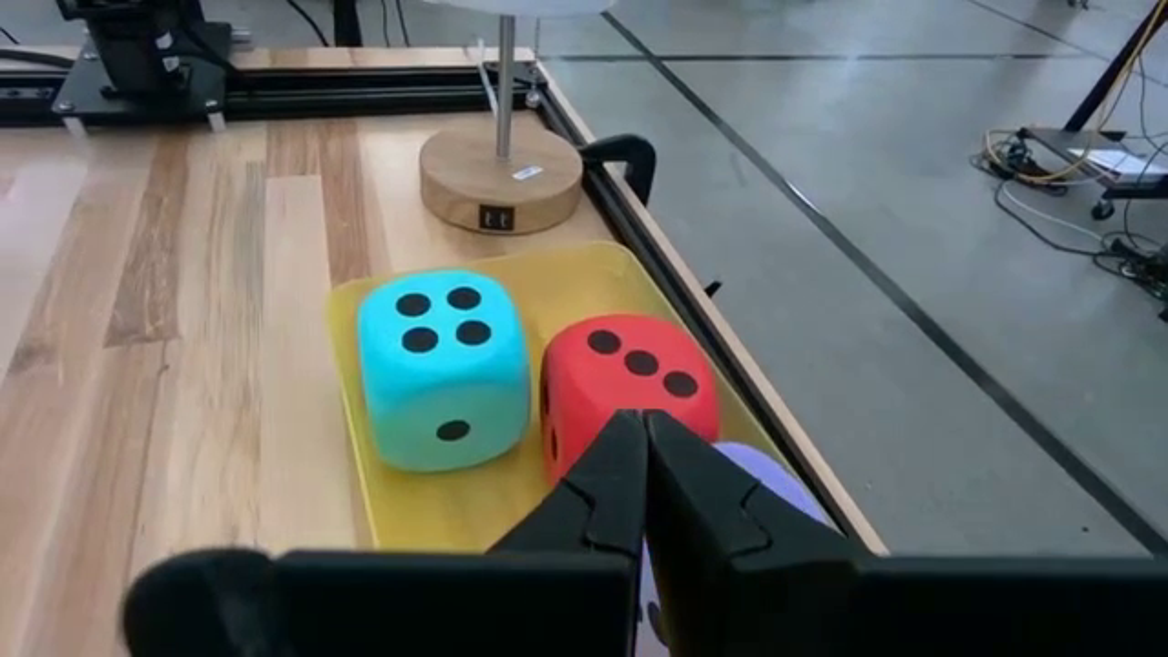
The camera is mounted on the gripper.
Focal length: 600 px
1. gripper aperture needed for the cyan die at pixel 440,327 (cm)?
roughly 7.8 cm
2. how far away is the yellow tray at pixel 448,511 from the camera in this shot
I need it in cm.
Depth: 31.1 cm.
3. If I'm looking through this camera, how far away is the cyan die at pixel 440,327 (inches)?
Approximately 11.5 in.
